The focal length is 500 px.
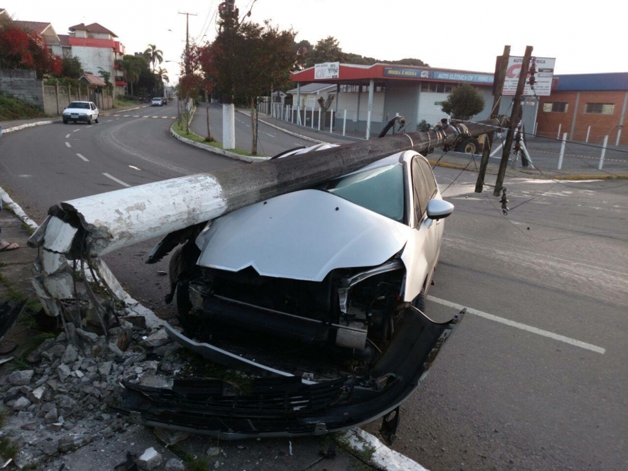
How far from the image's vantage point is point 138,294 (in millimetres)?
5516

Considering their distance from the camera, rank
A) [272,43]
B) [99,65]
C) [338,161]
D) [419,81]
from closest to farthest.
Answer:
[338,161]
[272,43]
[419,81]
[99,65]

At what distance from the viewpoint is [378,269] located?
3.58 metres

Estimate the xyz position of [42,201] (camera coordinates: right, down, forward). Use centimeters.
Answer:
(-537, -68, 980)

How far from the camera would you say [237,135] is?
29.4 metres

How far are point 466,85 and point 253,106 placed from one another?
45.5 feet

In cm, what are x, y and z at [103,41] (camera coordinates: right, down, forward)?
(-3246, -2994, 7662)

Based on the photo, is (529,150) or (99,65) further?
(99,65)

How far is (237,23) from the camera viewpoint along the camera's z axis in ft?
57.4

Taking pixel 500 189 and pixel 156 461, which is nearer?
pixel 156 461

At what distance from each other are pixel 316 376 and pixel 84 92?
48808 millimetres

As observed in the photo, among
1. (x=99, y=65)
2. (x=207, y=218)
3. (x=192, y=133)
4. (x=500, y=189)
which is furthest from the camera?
(x=99, y=65)

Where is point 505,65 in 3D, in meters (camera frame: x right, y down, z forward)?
(4.99, -4.42, 12.90)

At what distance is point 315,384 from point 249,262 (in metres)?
1.06

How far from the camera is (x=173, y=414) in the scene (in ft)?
10.1

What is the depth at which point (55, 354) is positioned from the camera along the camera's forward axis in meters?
3.80

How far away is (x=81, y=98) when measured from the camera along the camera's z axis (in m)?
44.2

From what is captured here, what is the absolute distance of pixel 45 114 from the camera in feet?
120

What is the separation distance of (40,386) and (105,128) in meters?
29.4

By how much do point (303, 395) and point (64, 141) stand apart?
2155 cm

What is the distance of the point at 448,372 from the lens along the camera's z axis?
4.20m

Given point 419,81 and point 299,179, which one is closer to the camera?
point 299,179

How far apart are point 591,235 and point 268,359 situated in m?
8.11
